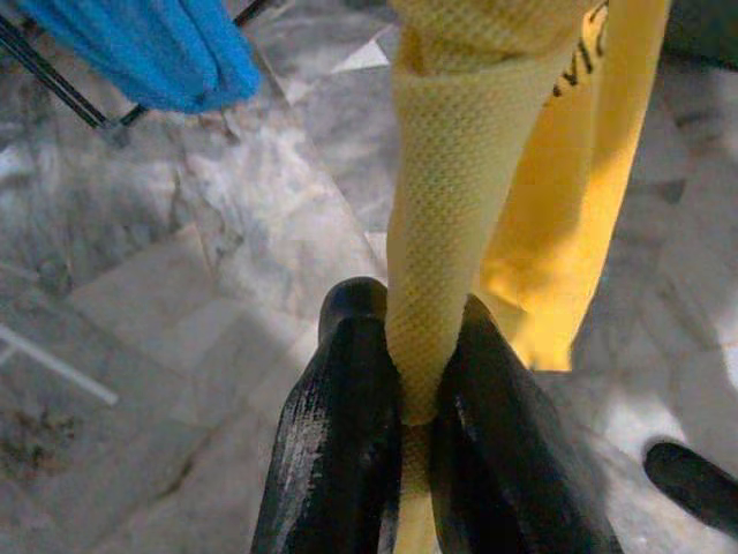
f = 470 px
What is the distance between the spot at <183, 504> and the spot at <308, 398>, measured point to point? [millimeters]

838 millimeters

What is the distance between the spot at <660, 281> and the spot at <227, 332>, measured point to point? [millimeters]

730 millimeters

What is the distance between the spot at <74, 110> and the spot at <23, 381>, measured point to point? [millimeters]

595 millimeters

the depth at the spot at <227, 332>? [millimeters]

855 millimeters

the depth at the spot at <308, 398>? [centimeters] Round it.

6 centimeters

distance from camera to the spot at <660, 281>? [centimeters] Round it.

71 centimeters

